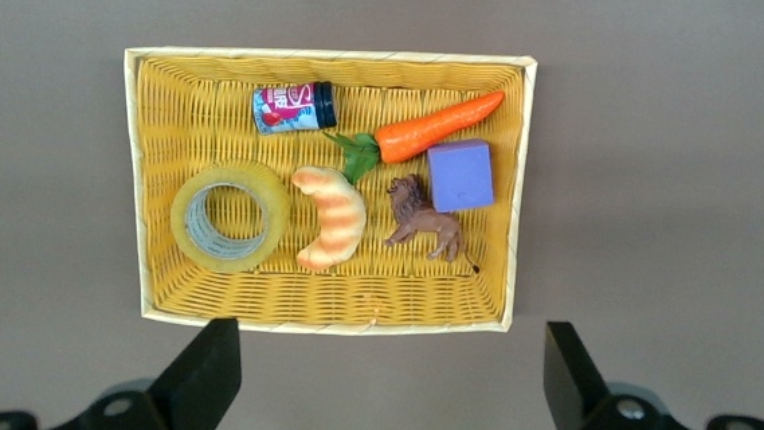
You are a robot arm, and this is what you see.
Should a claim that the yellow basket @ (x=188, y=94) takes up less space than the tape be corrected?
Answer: yes
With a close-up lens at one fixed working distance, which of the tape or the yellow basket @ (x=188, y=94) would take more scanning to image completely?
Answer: the yellow basket
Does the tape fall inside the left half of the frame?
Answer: yes
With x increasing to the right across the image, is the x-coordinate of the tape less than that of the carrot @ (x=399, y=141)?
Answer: yes
